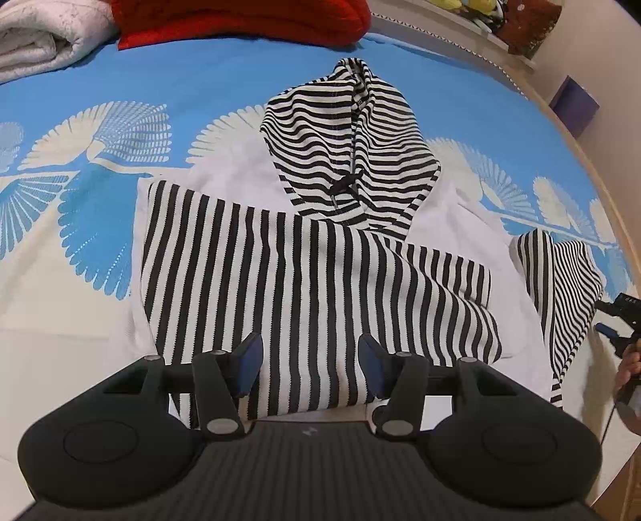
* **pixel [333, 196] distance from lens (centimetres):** 32.4
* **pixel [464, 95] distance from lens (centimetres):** 64.0
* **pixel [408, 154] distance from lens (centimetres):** 36.7
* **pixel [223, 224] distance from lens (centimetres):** 26.7
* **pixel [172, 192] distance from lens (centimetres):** 25.8
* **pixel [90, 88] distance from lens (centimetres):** 37.7
